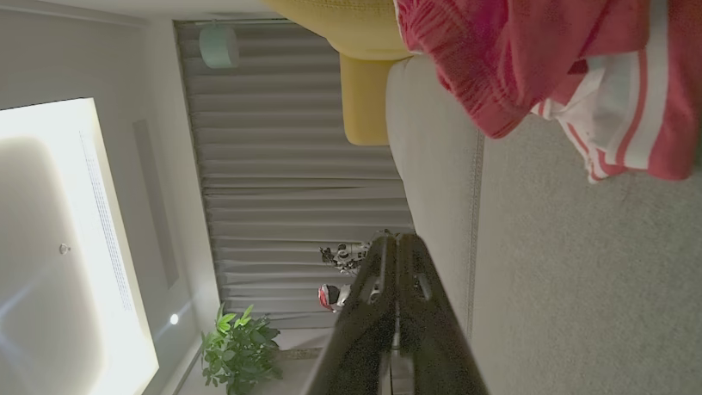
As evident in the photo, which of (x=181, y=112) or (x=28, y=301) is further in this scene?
(x=181, y=112)

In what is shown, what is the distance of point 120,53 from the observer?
3.50 meters

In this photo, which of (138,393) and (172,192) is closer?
(138,393)

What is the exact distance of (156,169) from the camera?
3982 millimetres

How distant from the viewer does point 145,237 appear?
3759 millimetres

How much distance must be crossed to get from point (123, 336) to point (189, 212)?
1.22 meters

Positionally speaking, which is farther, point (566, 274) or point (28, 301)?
point (28, 301)

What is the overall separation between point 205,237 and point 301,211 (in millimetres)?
967

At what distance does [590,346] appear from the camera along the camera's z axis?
204 mm

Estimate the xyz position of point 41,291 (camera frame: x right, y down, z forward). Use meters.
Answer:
(-1.857, 0.568, 2.676)

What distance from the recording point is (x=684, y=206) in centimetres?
14.3

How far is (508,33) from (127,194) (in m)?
3.85

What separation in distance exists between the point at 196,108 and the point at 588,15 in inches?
163.30

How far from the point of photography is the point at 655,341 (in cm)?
15.8

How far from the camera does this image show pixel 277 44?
12.270ft

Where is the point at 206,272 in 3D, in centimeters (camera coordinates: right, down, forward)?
(-142.4, 74.9, 434.4)

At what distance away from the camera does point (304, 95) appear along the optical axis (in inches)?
151.48

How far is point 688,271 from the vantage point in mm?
141

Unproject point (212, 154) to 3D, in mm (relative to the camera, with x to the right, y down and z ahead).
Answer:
(-1259, -392, 4057)

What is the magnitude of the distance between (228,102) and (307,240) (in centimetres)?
145.7

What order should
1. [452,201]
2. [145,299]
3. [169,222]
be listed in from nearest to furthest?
[452,201] → [145,299] → [169,222]

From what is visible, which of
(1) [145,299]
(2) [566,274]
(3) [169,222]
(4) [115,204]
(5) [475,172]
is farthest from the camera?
(3) [169,222]

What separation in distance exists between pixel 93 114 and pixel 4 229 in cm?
100.3
